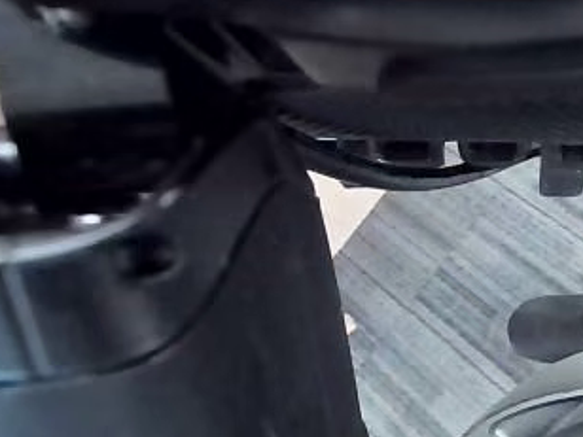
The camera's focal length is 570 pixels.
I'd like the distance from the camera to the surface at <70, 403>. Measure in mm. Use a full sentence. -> The z-distance from the camera to the surface at <70, 403> is 54 millimeters.
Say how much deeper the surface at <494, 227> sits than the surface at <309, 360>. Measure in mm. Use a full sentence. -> Compared with the surface at <309, 360>, the surface at <494, 227> is farther from the lens by 529 millimeters.
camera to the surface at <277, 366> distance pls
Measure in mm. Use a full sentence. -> The estimated depth of the surface at <277, 366> from the camera is 65 millimeters.
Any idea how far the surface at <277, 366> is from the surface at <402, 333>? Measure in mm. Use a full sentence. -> The Euclidean distance from the surface at <277, 366> to the surface at <402, 333> measures 571 millimeters.
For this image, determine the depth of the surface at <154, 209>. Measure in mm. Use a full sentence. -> The camera is separated from the surface at <154, 209> by 54 millimeters.
